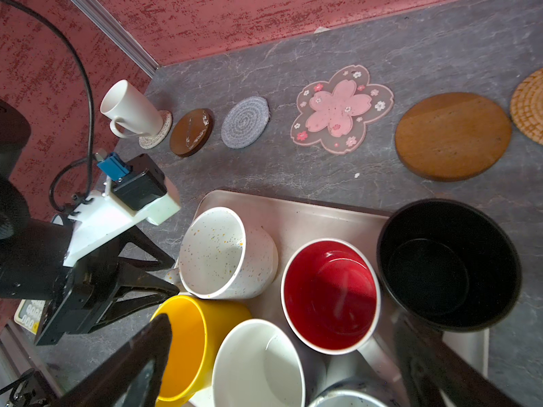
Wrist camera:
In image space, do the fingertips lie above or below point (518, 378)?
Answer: above
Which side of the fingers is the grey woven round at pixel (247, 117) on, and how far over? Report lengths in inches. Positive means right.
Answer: -2.4
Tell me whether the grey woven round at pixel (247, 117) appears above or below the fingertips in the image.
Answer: above
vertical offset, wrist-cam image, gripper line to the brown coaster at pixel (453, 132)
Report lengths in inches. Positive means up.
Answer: +1.4
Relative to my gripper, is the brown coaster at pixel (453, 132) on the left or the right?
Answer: right
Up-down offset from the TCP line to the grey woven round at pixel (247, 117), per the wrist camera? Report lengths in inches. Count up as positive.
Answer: +0.9
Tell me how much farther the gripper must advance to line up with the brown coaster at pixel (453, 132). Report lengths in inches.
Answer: 8.2
